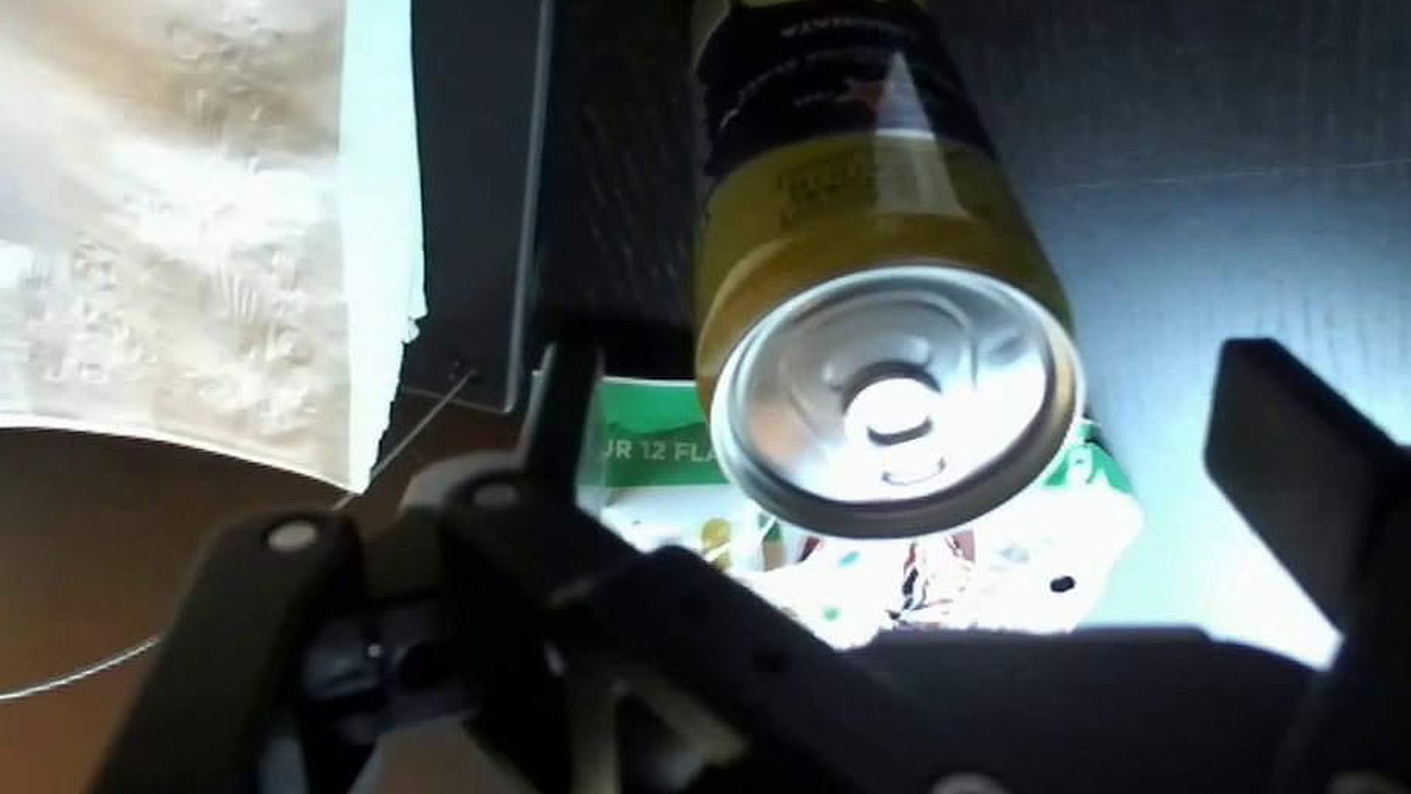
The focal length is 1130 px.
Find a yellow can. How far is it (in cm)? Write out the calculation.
Pixel: (888, 375)
Endpoints: (696, 264), (1011, 191)
Span in the image = √((1011 - 696)² + (264 - 191)²) = 323 px
Physical span ≈ 5.0 cm
Depth = focal length · physical span / span in the image = 1130 · 5.0 / 323 = 17.5 cm
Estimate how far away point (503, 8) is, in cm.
24.2
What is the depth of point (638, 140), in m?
0.301
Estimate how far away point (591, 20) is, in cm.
28.2
